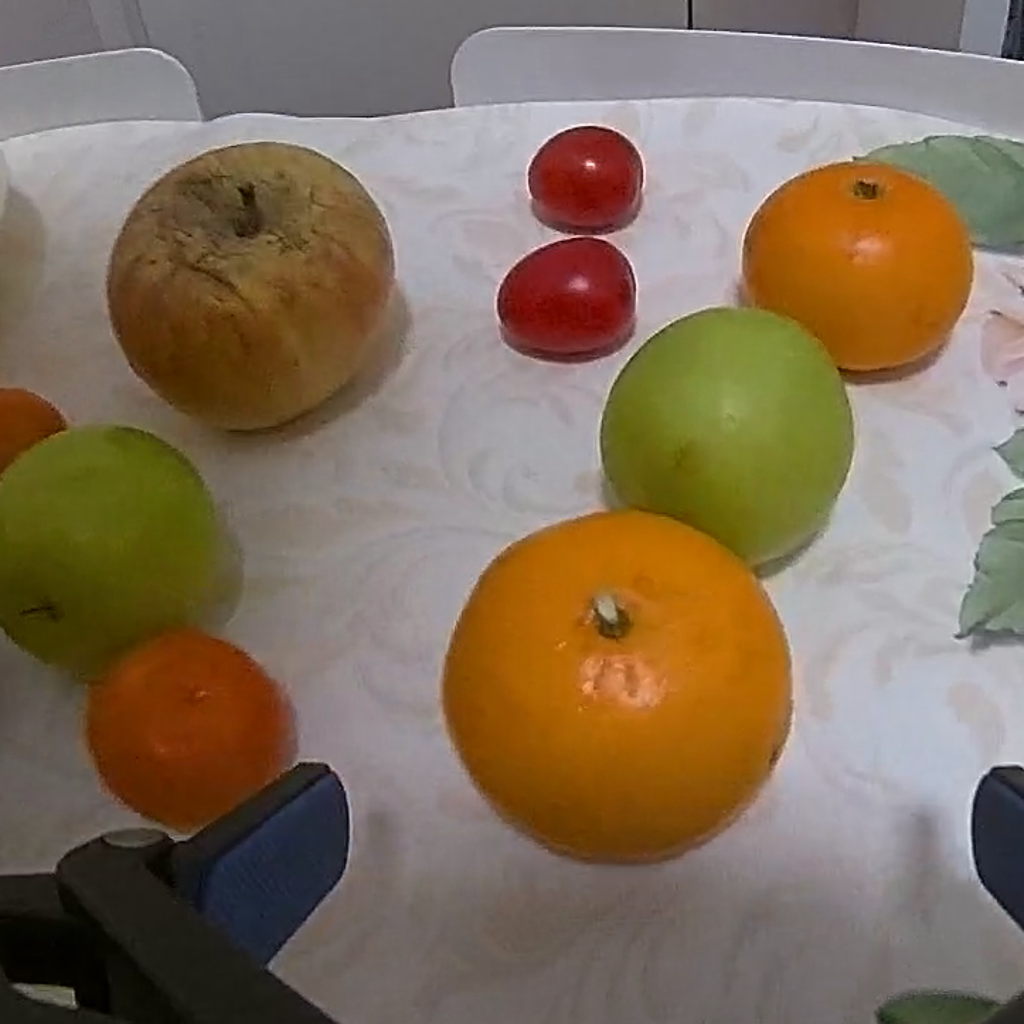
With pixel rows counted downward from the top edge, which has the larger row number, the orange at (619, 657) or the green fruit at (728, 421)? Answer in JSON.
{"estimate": "the orange"}
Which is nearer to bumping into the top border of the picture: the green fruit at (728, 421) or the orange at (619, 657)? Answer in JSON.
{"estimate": "the green fruit"}
